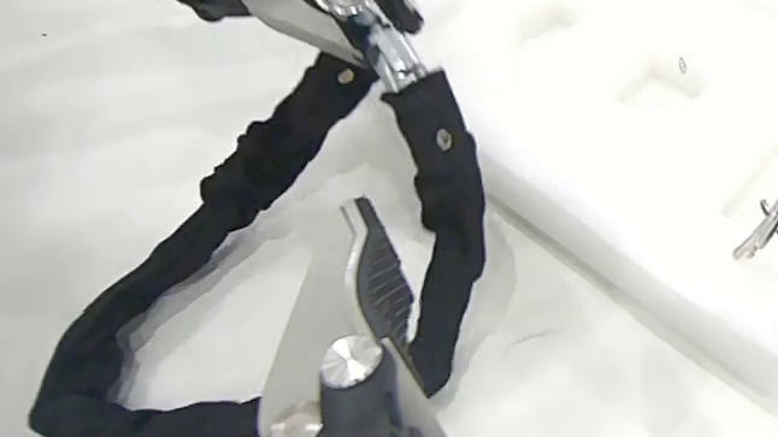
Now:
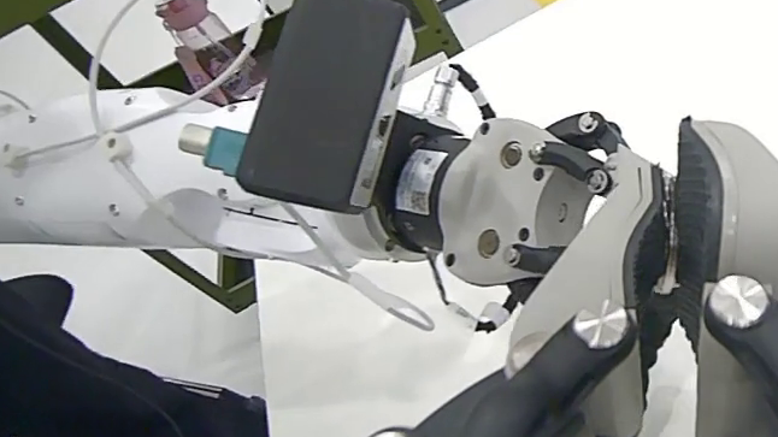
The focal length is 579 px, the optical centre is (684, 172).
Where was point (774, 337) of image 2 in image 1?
moved
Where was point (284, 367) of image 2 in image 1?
out of view
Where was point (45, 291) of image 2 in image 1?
out of view
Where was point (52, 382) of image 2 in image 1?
out of view
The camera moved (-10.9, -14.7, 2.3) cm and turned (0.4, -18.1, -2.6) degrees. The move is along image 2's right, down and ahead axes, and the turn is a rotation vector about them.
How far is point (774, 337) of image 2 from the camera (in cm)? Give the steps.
Match in image 1: it moved, so can't triangulate
Depth ≈ 8.2 cm
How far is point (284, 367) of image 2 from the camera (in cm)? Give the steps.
Match in image 1: out of view, so can't triangulate
Depth ≈ 43.8 cm
